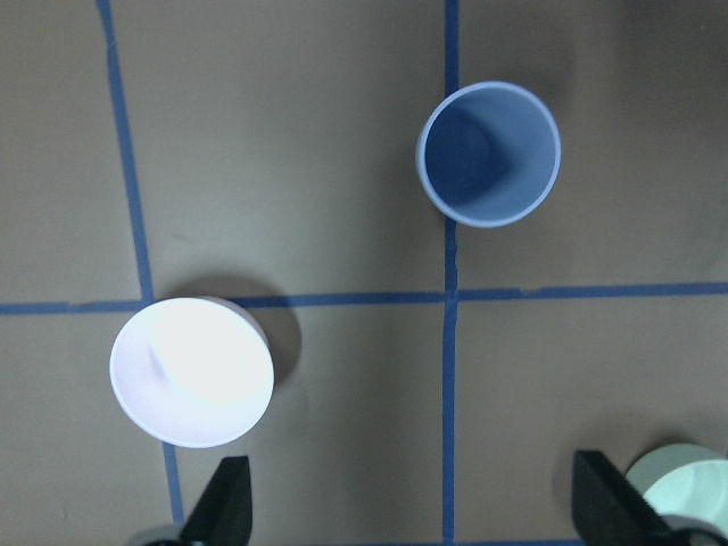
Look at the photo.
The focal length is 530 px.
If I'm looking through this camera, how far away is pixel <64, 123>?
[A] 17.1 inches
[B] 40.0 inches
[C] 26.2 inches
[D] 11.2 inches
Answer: A
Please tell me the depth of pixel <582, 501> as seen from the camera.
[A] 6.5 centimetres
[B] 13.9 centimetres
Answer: B
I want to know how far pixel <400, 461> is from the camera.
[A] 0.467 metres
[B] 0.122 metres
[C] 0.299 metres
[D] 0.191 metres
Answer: A
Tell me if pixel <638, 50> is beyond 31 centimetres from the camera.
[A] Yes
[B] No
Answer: A
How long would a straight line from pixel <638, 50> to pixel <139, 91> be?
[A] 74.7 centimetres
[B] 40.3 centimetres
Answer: B
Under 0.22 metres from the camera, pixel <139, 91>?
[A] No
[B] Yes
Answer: A
